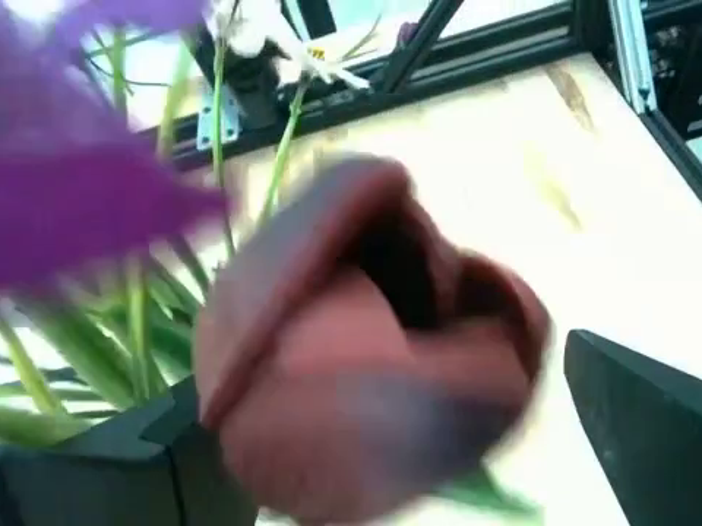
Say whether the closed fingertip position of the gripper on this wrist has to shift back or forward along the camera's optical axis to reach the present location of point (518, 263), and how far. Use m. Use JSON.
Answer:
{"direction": "forward", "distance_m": 0.283}

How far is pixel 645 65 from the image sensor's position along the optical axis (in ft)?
1.409

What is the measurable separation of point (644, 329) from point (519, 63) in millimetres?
321

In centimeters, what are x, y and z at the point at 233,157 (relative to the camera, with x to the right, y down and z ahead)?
(-13.5, -12.3, 56.3)

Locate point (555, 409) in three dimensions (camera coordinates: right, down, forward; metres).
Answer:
(0.150, 0.108, 0.336)

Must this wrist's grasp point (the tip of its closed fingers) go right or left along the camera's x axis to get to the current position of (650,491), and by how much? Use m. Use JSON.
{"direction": "right", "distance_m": 0.031}

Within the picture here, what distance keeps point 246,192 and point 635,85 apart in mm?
406

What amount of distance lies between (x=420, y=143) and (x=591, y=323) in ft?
0.832

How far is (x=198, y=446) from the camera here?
66 millimetres

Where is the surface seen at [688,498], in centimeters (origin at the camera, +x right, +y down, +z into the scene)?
(5.0, 3.5, 6.5)

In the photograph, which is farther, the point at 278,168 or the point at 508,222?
the point at 278,168

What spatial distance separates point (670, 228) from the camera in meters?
0.367

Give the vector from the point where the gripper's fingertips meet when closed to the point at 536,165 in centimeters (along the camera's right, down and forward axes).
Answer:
(15.8, -11.3, 33.3)

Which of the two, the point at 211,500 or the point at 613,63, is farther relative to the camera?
the point at 613,63

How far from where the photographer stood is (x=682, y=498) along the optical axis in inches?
2.61

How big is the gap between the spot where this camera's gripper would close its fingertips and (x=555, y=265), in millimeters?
313

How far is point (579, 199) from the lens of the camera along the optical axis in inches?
16.03

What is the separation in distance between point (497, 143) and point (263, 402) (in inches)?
17.82

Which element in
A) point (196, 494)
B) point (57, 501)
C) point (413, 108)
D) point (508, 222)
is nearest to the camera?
point (57, 501)

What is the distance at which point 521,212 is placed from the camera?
1.370ft

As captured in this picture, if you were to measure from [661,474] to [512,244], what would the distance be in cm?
34.8

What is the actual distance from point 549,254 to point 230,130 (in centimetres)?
37.1

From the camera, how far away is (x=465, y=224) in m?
0.428

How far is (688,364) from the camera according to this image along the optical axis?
314mm

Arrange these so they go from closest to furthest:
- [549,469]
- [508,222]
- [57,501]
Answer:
[57,501] < [549,469] < [508,222]

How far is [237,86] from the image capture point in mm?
495

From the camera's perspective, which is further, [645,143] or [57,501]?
[645,143]
